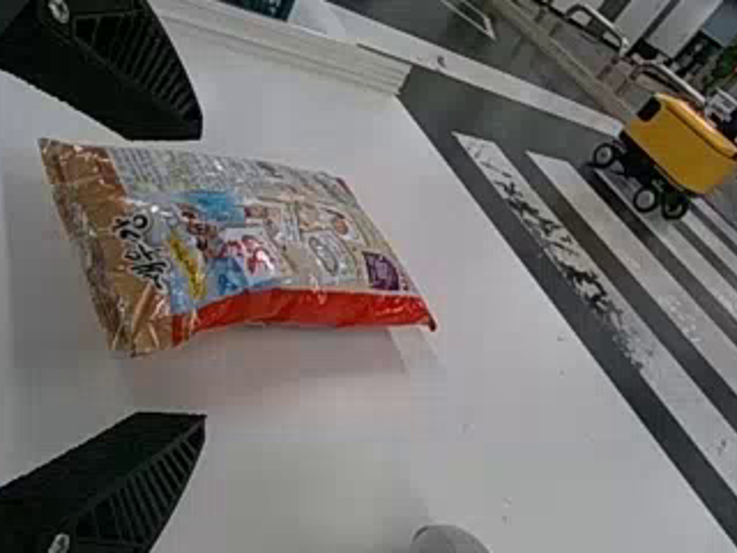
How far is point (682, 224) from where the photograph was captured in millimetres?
4119

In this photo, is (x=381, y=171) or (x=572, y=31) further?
(x=572, y=31)

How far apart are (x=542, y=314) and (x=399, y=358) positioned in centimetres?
20.6

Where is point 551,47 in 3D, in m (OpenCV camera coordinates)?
(2.504, -3.134, 6.677)

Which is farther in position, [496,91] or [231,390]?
[496,91]

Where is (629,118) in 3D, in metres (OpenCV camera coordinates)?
(3.196, -1.930, 5.934)

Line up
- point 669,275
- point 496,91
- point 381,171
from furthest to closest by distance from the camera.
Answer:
point 496,91 > point 669,275 > point 381,171

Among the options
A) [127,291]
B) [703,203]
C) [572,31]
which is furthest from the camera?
[572,31]

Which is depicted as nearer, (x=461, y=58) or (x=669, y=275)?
(x=669, y=275)

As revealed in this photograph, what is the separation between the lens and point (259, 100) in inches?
20.07

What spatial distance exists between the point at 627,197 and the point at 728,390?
6.233ft

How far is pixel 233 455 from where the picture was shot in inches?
10.09

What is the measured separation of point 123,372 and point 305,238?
12.1cm

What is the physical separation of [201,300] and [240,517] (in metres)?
0.105

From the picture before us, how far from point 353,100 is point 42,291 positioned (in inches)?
17.78

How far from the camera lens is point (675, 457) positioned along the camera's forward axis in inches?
70.26

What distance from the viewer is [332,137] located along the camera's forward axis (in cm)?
53.3

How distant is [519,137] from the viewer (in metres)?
3.502

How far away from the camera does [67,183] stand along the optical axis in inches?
11.24

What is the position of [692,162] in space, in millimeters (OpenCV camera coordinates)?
(2375, -838, 3540)

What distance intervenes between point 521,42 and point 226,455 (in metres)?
7.133

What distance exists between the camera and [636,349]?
2.205 metres

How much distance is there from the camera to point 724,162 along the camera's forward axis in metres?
3.501
